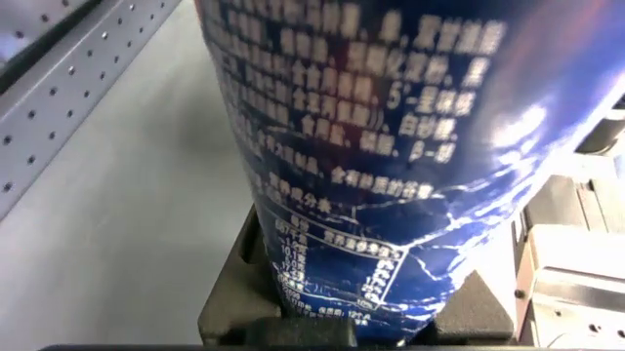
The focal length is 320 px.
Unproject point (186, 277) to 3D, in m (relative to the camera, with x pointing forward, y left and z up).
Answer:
(0.222, 0.086, -0.067)

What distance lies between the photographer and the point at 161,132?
0.975ft

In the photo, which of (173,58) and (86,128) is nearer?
(86,128)

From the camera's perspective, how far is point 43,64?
10.36 inches

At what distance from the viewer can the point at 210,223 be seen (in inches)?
9.65

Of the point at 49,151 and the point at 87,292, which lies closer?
the point at 87,292

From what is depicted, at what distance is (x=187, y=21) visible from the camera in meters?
0.402

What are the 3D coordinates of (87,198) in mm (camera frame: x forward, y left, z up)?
(256, 178, -14)

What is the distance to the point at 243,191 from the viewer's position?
0.855 feet

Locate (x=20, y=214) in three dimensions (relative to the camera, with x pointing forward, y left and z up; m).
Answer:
(0.242, 0.218, -0.026)

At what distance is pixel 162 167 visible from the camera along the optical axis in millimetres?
275

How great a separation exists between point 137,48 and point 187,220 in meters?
0.226

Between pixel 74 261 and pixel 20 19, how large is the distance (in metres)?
0.189

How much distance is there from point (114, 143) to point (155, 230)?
101 mm

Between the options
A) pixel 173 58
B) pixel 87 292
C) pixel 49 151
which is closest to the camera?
pixel 87 292

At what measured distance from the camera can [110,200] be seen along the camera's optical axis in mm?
256

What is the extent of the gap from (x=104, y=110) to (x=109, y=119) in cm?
1.4

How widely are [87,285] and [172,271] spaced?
0.056m

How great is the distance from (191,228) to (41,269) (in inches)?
4.03

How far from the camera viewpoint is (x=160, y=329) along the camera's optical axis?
0.668 feet

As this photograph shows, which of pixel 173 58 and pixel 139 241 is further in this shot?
pixel 173 58

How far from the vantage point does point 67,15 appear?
27.9 cm

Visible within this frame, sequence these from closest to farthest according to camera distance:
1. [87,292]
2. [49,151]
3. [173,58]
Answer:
[87,292] < [49,151] < [173,58]
